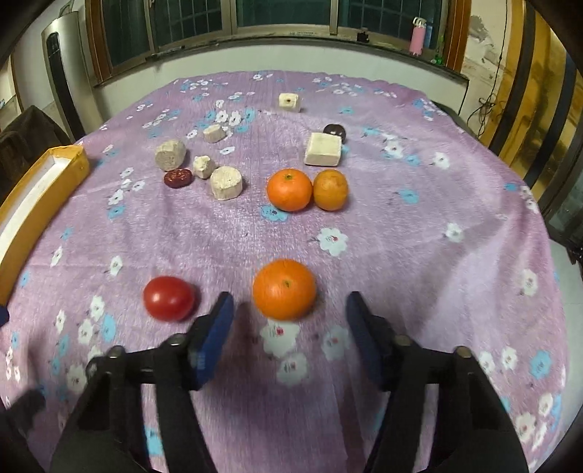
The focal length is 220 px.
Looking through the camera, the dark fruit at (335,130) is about 23.9 cm away.
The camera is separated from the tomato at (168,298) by 11.0 cm.
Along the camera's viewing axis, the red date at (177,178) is 19.2 cm out.
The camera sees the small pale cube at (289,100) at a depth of 28.1 cm.
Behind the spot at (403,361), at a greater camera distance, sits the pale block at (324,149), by 13.9 cm.
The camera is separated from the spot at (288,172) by 16.7 cm.
